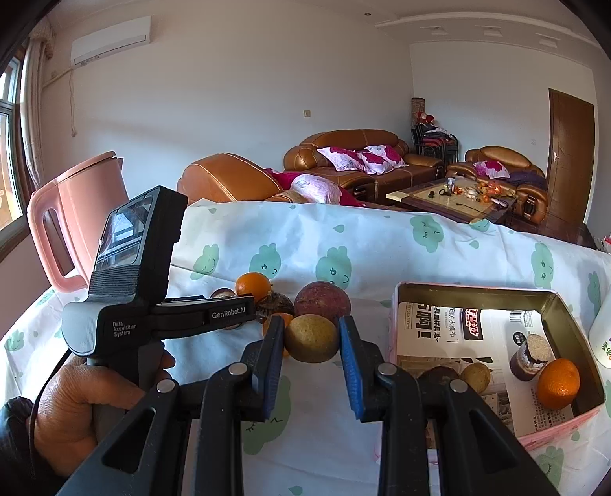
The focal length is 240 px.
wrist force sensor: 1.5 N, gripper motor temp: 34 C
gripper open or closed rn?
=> Closed on a round item.
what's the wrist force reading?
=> The wrist force sensor reads 1.5 N.
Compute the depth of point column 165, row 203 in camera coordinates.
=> 13.5 centimeters
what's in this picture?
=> A hand-held gripper has a round yellow-brown item between its fingers over a table with fruit-like items and an open box, in a living room.
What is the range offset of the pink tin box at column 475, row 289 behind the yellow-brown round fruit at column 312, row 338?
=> 8.0 centimeters
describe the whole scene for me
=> A hand holds a black gripper device over a table covered with a white cloth with green cartoon prints. On the table are a pink pitcher, several round fruit-like items and an open box lined with newspaper holding an orange fruit and a few other items. Behind it are brown leather sofas with pink and white cushions, a low table, a wooden door and a wall-mounted air conditioner.
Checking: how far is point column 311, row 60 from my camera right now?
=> 234.3 centimeters
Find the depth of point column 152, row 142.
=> 174.9 centimeters
